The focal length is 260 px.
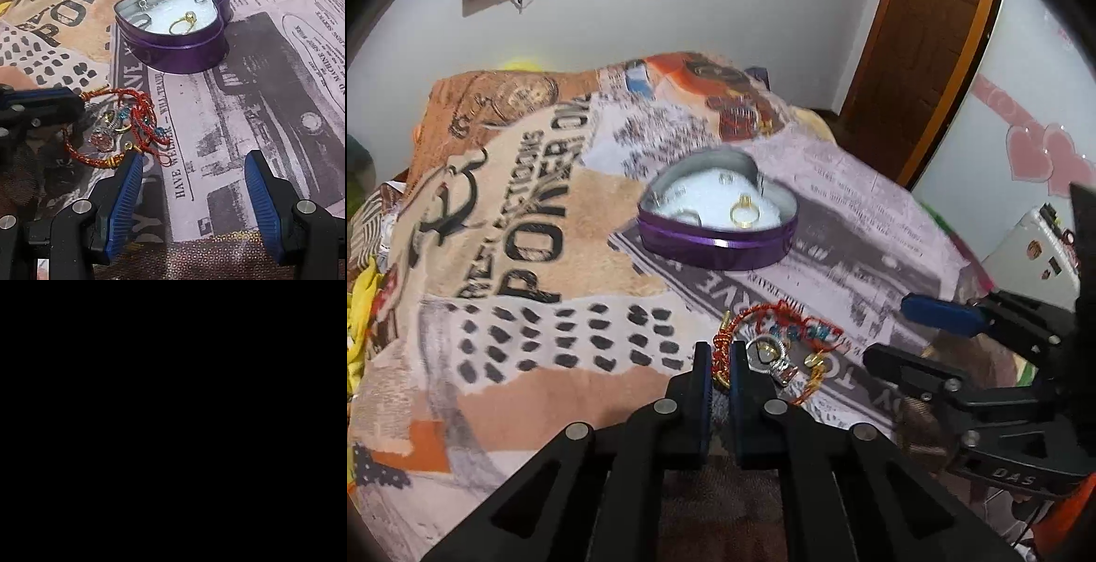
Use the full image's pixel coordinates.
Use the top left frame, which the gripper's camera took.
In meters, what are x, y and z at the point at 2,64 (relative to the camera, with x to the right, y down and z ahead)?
(-0.159, -0.061, 0.196)

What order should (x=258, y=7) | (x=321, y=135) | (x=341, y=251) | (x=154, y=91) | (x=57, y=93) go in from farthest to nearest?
(x=258, y=7) > (x=154, y=91) > (x=57, y=93) > (x=321, y=135) > (x=341, y=251)

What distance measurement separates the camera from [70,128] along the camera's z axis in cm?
17.2

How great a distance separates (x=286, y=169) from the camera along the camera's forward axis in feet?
0.42

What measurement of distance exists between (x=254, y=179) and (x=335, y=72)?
111 mm

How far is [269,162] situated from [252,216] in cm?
3.2

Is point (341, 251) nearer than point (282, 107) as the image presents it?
Yes

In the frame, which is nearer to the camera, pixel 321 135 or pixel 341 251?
pixel 341 251

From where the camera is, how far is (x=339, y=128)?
0.432 feet

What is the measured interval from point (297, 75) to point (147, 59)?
11.2 cm

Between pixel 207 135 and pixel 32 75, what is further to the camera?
pixel 32 75

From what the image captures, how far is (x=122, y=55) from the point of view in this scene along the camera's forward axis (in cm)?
21.1

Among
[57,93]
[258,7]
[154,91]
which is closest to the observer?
[57,93]

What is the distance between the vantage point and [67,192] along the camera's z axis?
14.4 cm

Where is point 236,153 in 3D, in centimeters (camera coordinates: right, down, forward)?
(3.5, 0.8, 14.0)

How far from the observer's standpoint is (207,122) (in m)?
0.15

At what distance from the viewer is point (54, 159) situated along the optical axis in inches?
6.29

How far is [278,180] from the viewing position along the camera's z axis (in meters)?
0.09

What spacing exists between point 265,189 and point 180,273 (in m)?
0.06

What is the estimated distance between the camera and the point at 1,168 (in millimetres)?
98

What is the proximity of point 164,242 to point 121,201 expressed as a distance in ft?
0.16

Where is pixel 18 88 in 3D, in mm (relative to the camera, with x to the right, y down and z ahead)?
(-124, -35, 180)

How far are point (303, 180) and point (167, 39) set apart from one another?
12.1 centimetres
